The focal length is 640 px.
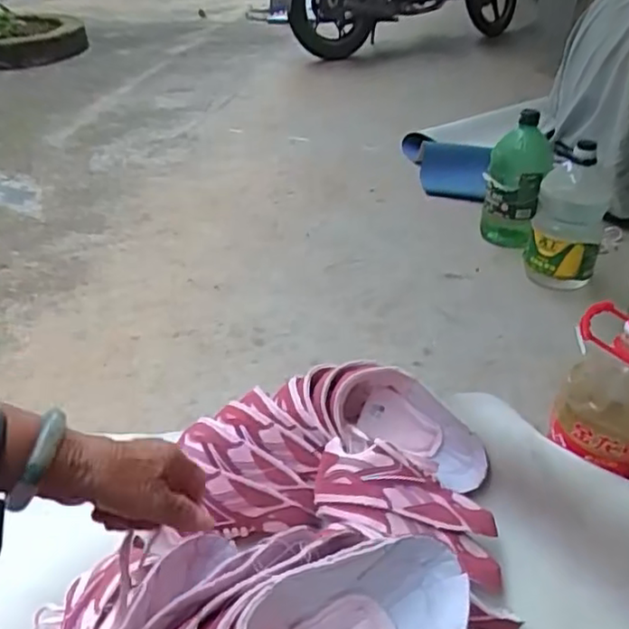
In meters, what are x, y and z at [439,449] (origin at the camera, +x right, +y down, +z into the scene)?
(0.192, 0.207, 0.977)

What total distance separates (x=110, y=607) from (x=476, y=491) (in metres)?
0.520

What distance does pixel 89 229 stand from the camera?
1.783 m

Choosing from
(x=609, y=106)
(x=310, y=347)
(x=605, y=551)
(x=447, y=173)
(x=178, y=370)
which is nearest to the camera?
(x=605, y=551)

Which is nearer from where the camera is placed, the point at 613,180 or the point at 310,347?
the point at 310,347

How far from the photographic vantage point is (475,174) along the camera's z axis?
2120mm

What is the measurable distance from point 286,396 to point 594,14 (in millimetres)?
1729

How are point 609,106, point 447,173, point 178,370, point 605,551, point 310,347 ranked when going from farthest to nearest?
point 447,173
point 609,106
point 310,347
point 178,370
point 605,551

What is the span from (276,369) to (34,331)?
0.565 m

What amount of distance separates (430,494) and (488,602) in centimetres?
14.5

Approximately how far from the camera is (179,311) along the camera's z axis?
1441mm

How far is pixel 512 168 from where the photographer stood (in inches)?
66.61

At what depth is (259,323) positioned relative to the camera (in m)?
1.483

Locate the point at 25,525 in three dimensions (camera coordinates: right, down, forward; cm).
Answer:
(-42.4, 31.0, 93.5)

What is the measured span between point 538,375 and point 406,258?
1.715 feet

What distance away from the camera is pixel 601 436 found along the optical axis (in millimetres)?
834

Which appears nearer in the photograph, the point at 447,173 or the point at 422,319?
the point at 422,319

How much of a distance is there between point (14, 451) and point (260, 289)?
119.0 cm

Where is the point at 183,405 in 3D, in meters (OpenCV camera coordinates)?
(-0.238, 0.166, 1.163)

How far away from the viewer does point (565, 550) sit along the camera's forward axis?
0.822m

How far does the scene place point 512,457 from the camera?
90.3 centimetres

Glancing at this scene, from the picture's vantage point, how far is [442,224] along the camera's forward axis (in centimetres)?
171.5

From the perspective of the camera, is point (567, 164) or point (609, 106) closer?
point (567, 164)
